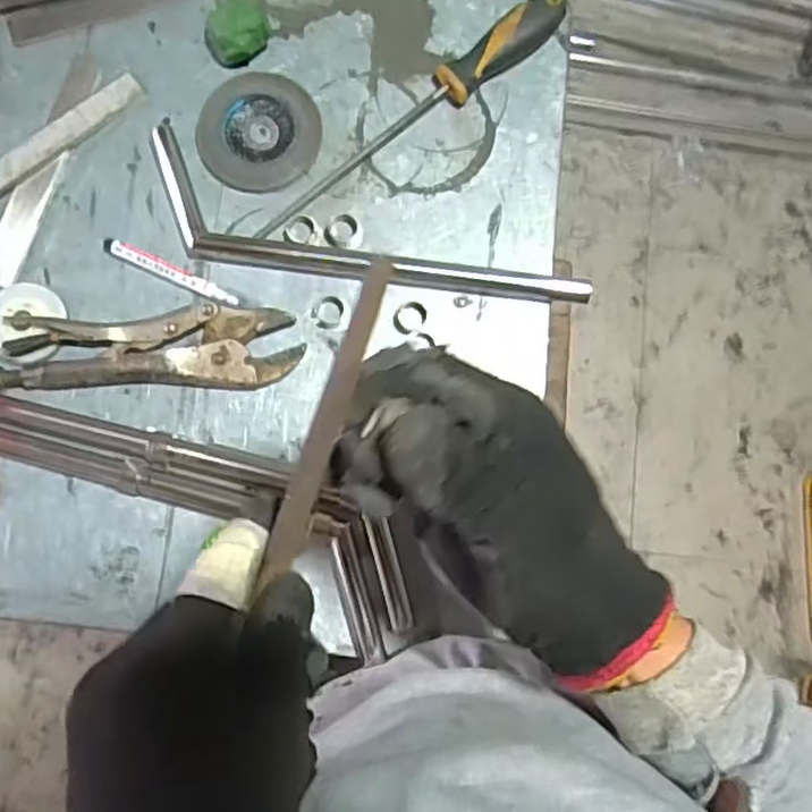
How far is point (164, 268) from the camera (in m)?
0.559
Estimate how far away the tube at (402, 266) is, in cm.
57.0
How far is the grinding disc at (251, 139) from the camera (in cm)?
58.4
